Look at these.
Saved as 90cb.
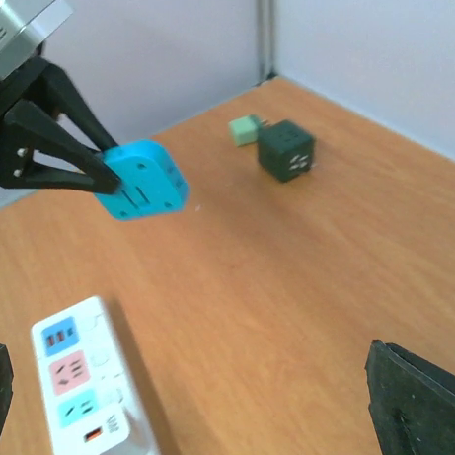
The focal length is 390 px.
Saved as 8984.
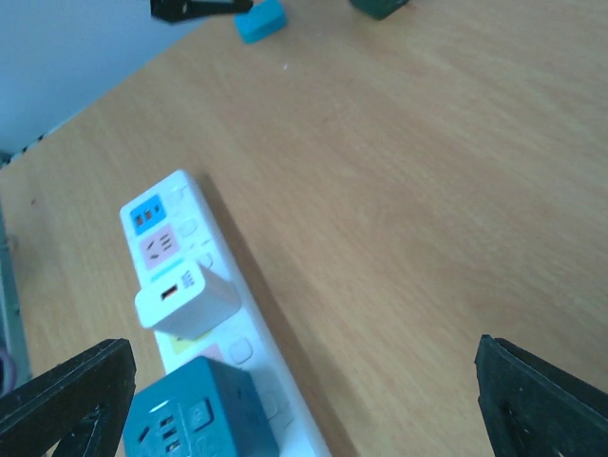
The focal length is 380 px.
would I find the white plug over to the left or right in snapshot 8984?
left
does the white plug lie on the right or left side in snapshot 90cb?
left
